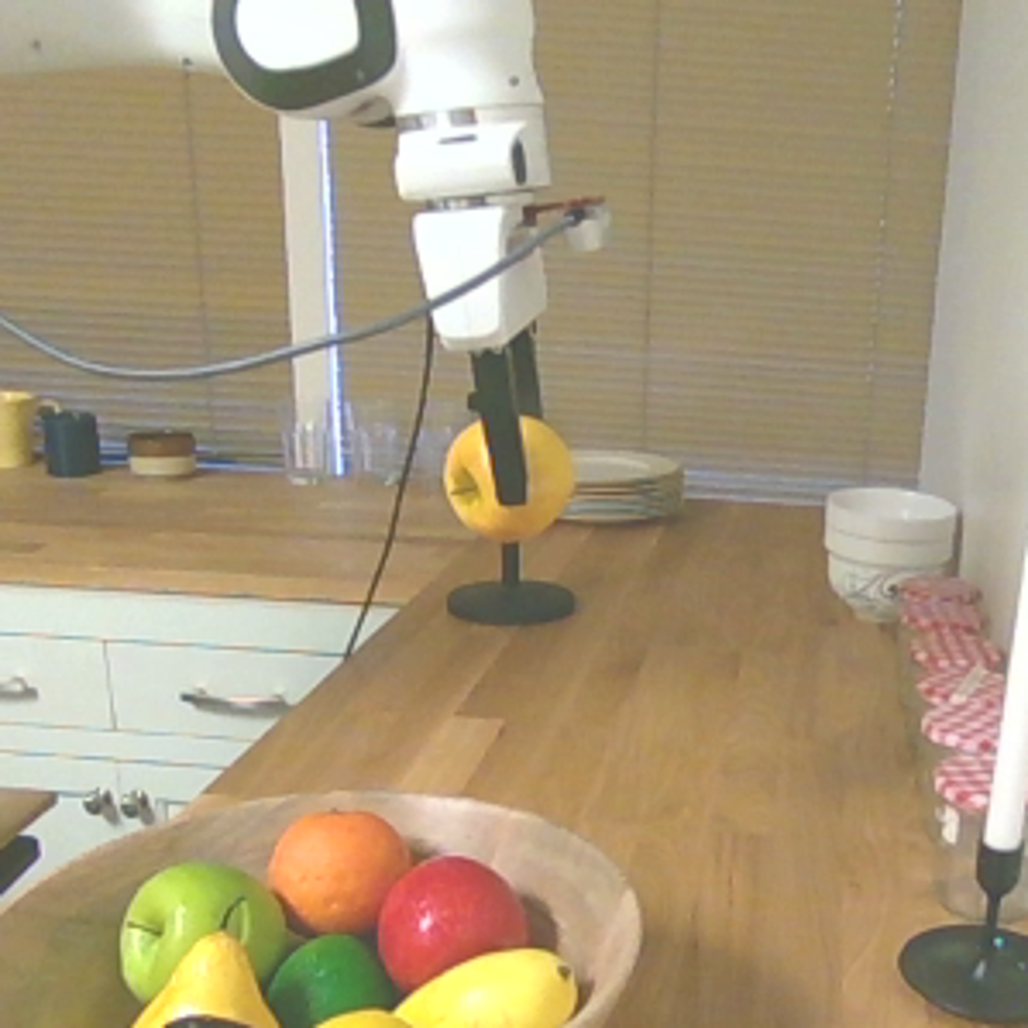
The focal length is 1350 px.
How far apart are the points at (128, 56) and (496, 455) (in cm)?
35.8
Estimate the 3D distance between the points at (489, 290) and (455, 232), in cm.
3.5
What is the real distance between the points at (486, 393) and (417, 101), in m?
0.166
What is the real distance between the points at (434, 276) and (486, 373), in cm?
7.6
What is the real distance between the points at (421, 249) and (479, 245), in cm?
3.2
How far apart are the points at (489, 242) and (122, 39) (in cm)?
32.5
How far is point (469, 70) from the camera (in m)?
0.753
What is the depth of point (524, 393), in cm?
88.7
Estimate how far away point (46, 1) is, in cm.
80.4
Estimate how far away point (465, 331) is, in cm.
74.6
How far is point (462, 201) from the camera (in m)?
0.735
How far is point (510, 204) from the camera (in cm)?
75.4
